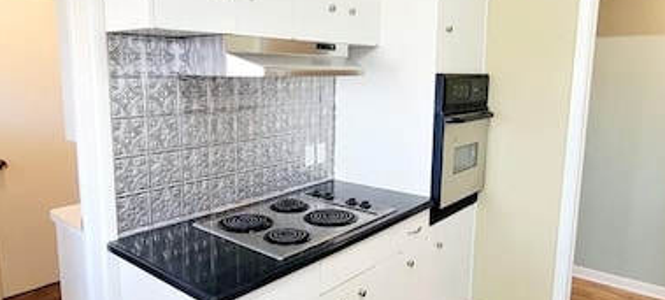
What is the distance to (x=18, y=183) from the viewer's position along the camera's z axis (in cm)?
305

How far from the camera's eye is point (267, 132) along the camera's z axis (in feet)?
8.05

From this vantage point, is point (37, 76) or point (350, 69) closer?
point (350, 69)

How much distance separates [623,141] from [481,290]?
1.51 m

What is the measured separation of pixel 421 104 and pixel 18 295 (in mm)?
2904

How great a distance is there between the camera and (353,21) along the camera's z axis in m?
2.32

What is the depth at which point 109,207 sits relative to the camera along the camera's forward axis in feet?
6.02

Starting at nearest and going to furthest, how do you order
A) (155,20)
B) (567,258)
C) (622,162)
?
(155,20) → (567,258) → (622,162)

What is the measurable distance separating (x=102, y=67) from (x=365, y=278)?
1343mm

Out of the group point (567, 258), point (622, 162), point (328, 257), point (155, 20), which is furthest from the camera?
point (622, 162)

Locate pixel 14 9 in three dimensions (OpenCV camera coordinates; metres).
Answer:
(-1.98, -0.87, 2.88)

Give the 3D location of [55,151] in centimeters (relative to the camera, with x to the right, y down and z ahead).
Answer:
(-189, 1, 318)

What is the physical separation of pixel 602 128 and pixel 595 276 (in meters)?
1.08

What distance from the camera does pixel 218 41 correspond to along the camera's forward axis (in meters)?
1.79

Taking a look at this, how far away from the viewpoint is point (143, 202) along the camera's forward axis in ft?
6.40

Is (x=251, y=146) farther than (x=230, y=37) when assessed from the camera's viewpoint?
Yes

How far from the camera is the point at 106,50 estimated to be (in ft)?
5.77

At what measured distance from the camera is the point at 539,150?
269 centimetres

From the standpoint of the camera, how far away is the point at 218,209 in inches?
88.8

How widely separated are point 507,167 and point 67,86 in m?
2.28

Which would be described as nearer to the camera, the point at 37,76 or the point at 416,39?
the point at 416,39

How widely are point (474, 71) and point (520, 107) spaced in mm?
320

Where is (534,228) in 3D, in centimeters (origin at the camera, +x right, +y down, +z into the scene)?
(111, 44, 276)
